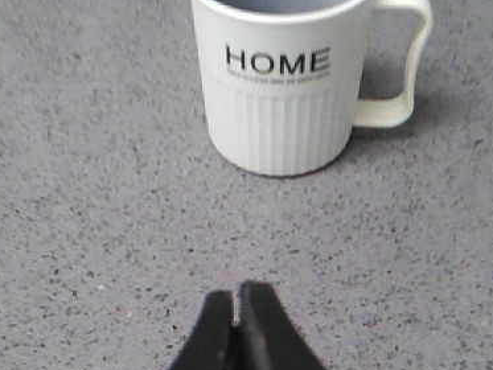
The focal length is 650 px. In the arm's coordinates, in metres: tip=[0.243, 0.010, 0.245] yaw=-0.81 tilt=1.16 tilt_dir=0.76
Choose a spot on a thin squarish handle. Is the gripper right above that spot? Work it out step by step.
Thin squarish handle: at (415, 48)
Going straight down, the gripper lands: below the image
Error right in the image ~ 0.077 m
Error up in the image ~ 0.185 m
Image right, in the arm's axes = (cos(yaw), sin(yaw)) = (cos(-0.81), sin(-0.81)) = (0.689, -0.724)
Image up, in the arm's axes = (-sin(yaw), cos(yaw)) = (0.724, 0.689)
Move = error right * image right + error up * image up = 0.077 * (0.689, -0.724) + 0.185 * (0.724, 0.689) = (0.187, 0.072) m
New position = tip + move = (0.243, 0.010) + (0.187, 0.072) = (0.430, 0.082) m
Distance to move = sqrt(0.187**2 + 0.072**2) = 0.200 m
Lined up (within 0.02 m)? 0.200 >= 0.02, so no
